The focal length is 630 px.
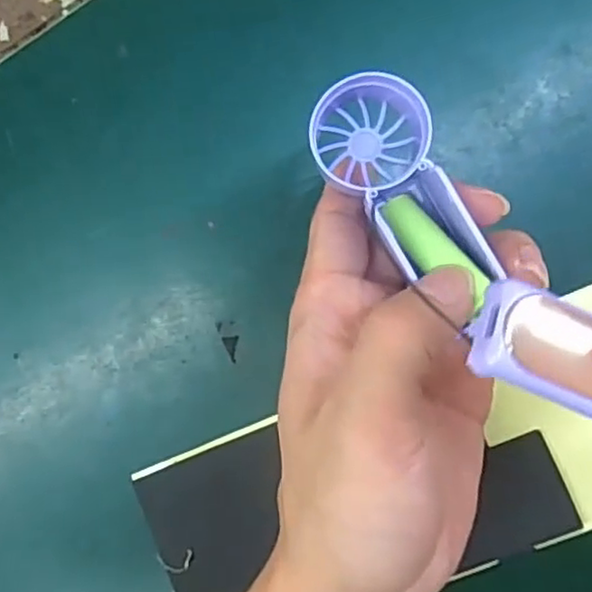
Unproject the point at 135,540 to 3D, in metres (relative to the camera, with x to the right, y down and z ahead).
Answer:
(-0.089, 0.130, 0.340)

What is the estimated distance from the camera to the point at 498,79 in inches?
12.83

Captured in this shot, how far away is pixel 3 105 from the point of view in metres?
0.330

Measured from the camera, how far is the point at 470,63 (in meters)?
0.326

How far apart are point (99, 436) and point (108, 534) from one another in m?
0.053

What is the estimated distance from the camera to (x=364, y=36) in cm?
32.4

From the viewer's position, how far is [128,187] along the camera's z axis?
331 millimetres

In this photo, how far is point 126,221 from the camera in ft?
1.094

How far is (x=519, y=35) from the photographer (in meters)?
0.324

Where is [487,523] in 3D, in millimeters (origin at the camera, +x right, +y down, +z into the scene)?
(93, 113, 347)

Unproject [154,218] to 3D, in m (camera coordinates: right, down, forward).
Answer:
(-0.079, -0.043, 0.331)

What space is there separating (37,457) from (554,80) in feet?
1.107

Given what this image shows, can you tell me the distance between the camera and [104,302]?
0.338 m

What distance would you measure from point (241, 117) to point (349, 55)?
6.3 cm

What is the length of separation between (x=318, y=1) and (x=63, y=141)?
156mm

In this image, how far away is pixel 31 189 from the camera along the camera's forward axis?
1.092ft
